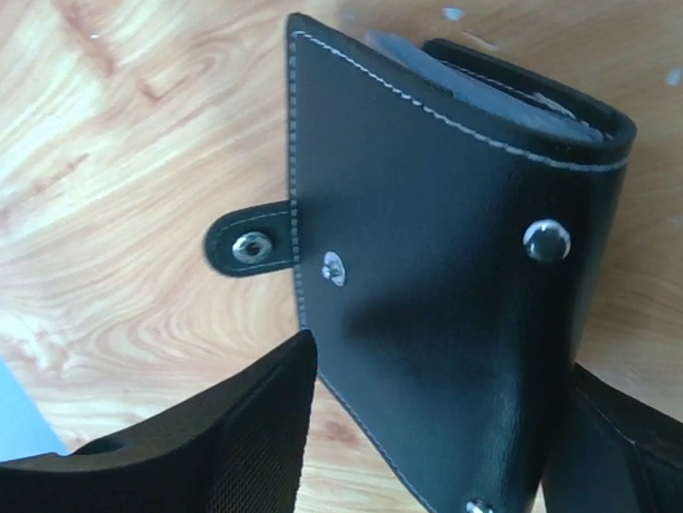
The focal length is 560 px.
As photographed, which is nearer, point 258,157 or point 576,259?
point 576,259

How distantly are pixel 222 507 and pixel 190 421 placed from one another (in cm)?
1.5

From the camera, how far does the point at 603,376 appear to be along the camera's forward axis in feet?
0.44

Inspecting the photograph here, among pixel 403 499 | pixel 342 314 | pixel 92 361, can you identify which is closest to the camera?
pixel 342 314

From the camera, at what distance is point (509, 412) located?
0.333 feet

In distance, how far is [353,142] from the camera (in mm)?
113

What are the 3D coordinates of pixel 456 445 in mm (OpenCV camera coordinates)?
(25, 40, 115)

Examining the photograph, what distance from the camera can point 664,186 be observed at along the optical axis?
10.7 centimetres

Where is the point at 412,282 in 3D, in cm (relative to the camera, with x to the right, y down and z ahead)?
(1.5, 0.5, 11.2)

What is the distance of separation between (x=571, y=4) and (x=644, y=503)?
90 mm

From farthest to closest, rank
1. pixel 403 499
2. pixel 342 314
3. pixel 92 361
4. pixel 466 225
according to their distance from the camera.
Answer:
pixel 92 361 > pixel 403 499 > pixel 342 314 > pixel 466 225

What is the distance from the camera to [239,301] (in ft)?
0.73

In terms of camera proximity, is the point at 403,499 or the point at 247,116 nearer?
the point at 247,116

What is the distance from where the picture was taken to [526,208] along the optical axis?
0.08m

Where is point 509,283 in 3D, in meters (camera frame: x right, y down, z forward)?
(0.028, 0.005, 0.090)

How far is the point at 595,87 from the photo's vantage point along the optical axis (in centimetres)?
10.7

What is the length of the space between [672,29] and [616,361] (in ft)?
0.25

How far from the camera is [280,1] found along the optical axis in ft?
0.48

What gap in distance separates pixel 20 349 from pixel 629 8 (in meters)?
0.44

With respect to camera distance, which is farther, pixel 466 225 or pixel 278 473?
pixel 278 473

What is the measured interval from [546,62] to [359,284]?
0.206 ft

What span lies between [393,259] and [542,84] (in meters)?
0.04

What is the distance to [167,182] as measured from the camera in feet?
0.71
